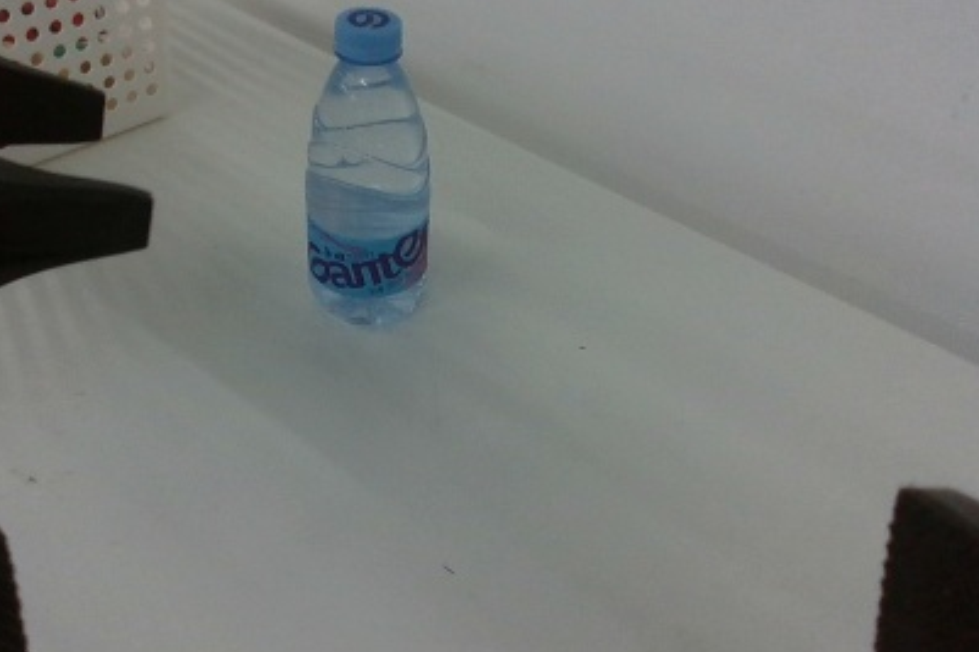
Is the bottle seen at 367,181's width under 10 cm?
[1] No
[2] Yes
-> [2]
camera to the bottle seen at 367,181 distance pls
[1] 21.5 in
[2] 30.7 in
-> [1]
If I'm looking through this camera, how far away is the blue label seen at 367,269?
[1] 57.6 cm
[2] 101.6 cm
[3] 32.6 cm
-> [1]
